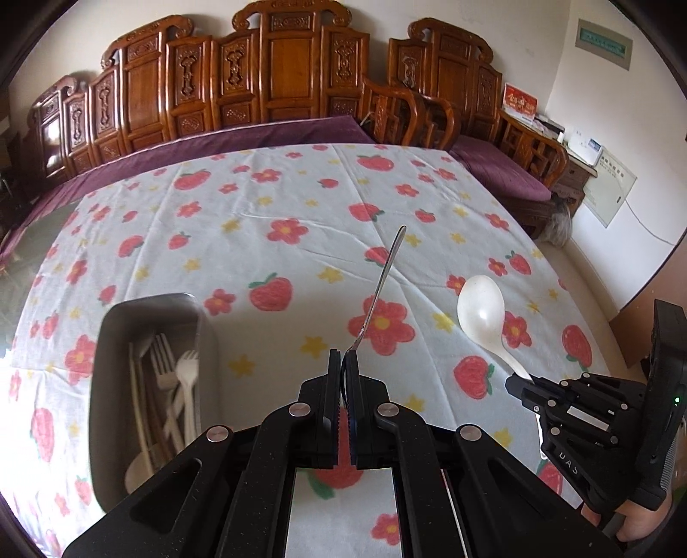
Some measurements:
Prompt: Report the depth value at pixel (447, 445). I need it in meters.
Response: 0.068 m

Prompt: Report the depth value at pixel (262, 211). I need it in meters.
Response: 0.375 m

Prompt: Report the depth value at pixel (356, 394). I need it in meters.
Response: 0.089 m

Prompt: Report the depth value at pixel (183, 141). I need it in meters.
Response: 0.833 m

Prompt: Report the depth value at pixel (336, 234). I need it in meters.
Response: 0.355 m

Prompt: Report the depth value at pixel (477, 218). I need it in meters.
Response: 0.426 m

